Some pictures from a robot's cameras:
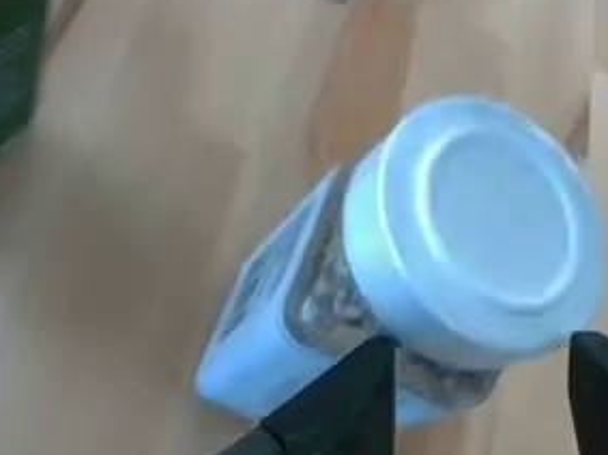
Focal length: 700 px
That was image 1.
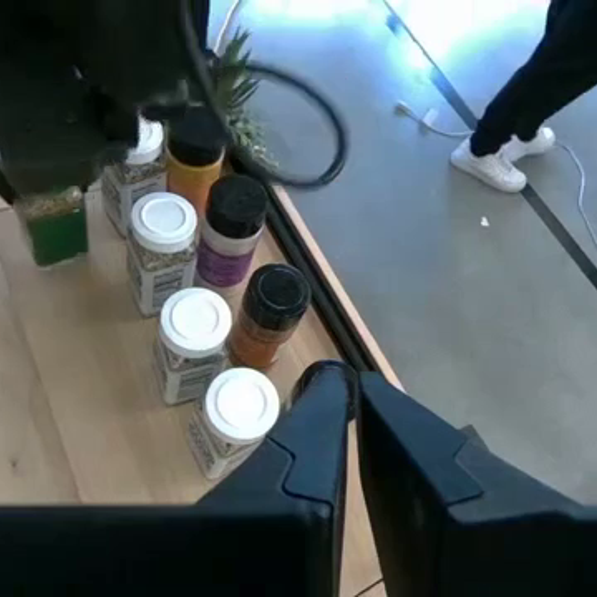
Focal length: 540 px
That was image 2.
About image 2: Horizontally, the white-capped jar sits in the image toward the left.
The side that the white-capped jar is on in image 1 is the right.
